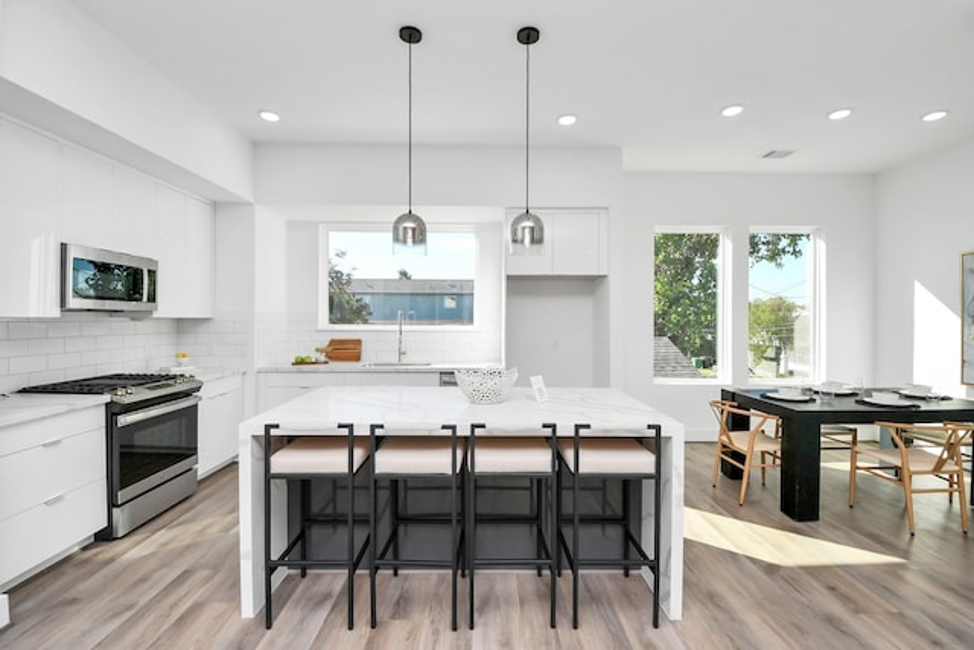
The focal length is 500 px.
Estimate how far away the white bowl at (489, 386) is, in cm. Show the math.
Edge pixels: (454, 376), (517, 376)
True size ~ 31.5 cm
Size in pixels = 517 - 454 = 63 px
Distance = focal length * true size / size in pixels = 500 * 31.5 / 63 = 250.0 cm
